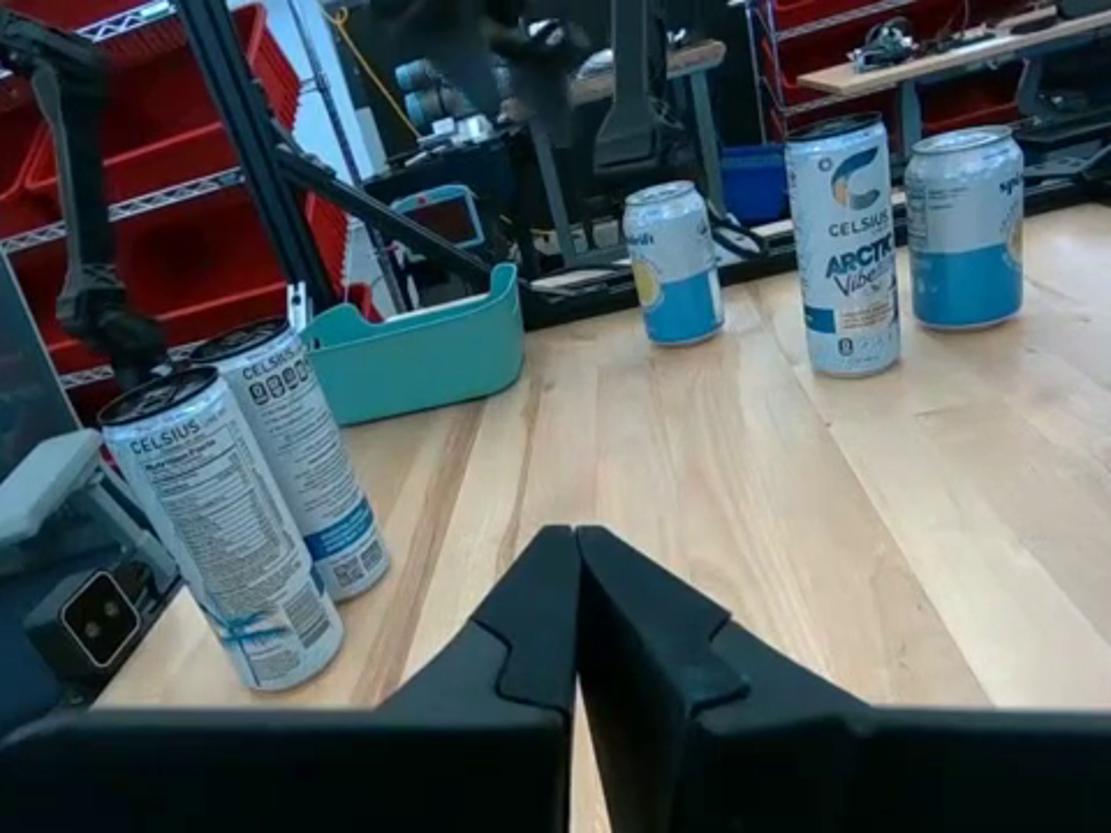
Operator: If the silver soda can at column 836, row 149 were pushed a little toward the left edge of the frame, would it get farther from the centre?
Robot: No
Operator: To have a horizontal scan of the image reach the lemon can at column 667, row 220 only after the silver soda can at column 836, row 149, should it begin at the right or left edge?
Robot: Right
